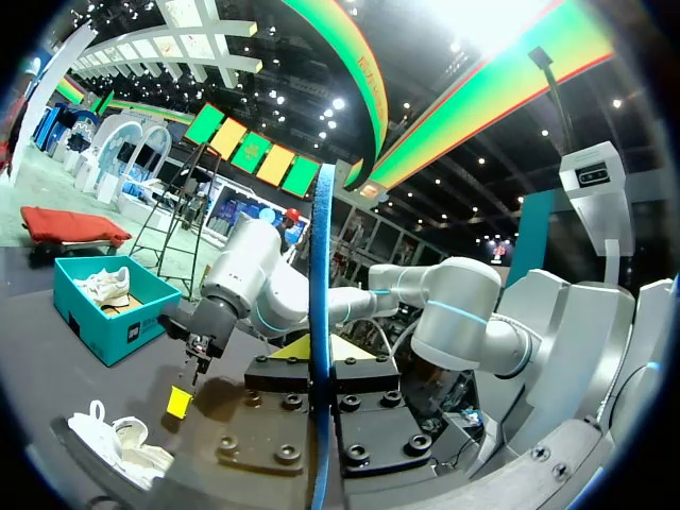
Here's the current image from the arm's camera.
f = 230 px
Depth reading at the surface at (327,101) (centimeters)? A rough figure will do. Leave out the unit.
446
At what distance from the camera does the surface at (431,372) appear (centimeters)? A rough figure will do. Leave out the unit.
295
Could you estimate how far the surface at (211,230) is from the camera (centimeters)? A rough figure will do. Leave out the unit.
627
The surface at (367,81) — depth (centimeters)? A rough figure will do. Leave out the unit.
328
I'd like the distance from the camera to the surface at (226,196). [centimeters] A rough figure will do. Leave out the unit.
639
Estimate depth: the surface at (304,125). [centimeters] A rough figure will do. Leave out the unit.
572
